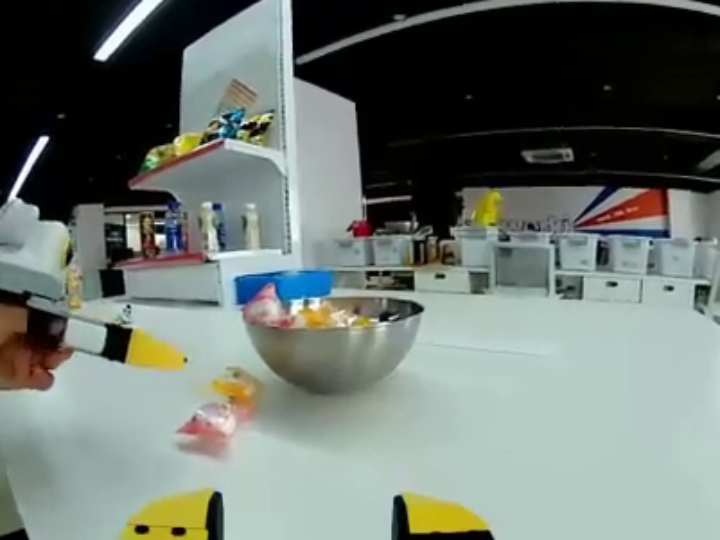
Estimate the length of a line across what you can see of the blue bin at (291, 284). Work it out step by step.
True size ≈ 32.3 cm
Opposite edges: (235, 289), (333, 282)
Size in the image = √((333 − 235)² + (289 − 282)²) = 98 px
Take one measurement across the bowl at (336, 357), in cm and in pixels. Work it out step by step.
True size ≈ 15.6 cm
Opposite edges: (254, 344), (412, 344)
Size in the image = 412 − 254 = 158 px
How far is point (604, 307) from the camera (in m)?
0.78
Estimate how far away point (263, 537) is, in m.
0.19
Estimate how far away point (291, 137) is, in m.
1.34
